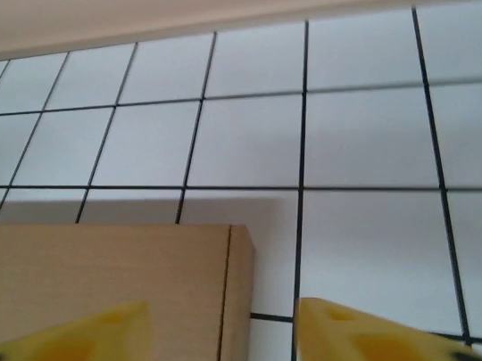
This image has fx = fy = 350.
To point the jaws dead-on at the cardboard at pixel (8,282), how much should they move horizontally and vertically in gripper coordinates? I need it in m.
Left by 0.152 m and down by 0.100 m.

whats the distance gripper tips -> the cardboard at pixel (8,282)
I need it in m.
~0.221 m.

